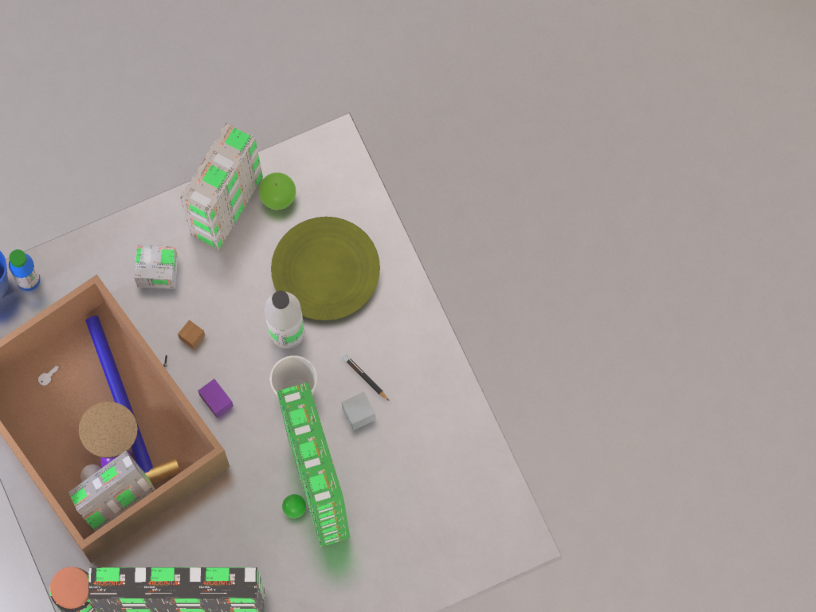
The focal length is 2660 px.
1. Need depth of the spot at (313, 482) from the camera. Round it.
around 15 ft
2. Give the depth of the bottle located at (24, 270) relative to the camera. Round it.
around 16 ft
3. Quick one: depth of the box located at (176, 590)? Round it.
around 15 ft
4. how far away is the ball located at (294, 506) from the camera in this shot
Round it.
around 15 ft
